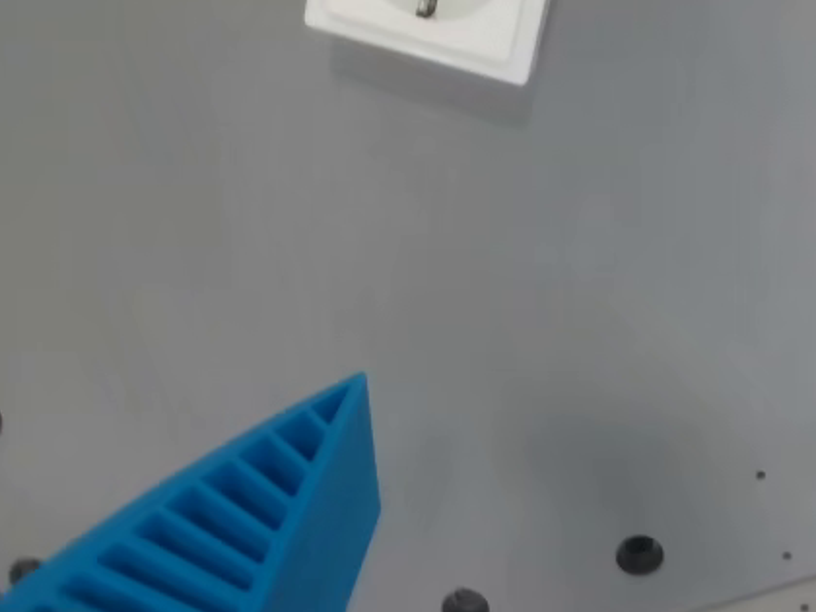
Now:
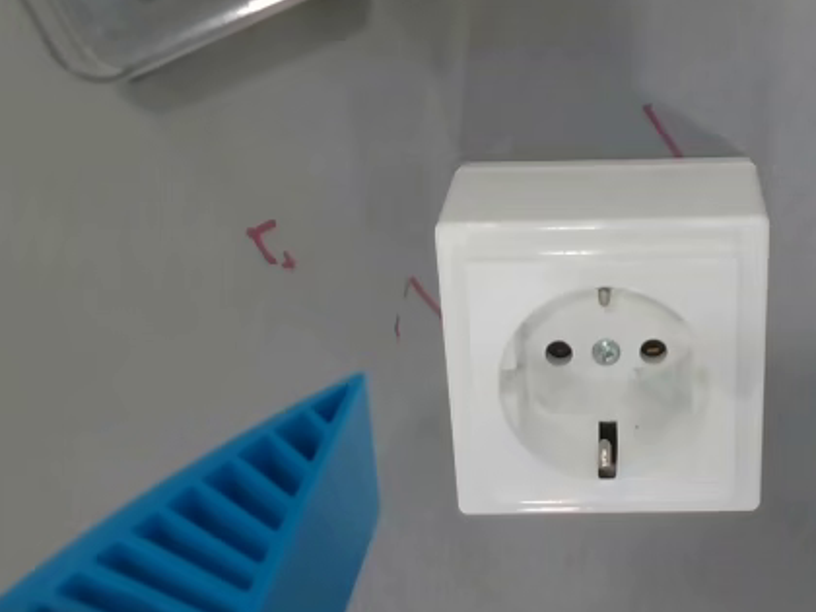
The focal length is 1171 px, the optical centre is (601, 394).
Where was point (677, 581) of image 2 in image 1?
[455, 190]
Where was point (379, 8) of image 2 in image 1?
out of view
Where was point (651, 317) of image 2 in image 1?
out of view
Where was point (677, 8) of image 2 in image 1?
out of view
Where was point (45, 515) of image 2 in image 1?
out of view
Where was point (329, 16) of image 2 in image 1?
out of view
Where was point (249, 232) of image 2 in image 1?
out of view
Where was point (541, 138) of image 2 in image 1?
out of view
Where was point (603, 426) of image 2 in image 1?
out of view
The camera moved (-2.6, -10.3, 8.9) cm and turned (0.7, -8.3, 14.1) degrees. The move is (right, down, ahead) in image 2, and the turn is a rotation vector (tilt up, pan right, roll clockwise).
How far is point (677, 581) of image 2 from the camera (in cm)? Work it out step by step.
Same point in image 1: (455, 190)
Lens distortion: small
Corrected for the turn = (455, 190) rotated by (-0.7, 8.3, -14.1) degrees = (581, 227)
Parallax in y = 227 - 581 = -354 px
Pixels from centre = 227 - 394 = -167 px
Depth = (focal length · move down - pixels from centre · move ahead) / parallax = (1171 · (-10.3) - (-167) · 8.9) / (-354) = (-12061.3 - (-1486.3)) / (-354) = -10575 / (-354) = 29.9 cm
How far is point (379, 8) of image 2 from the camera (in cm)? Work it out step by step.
Same point in image 1: out of view, so can't triangulate
Depth ≈ 24.0 cm
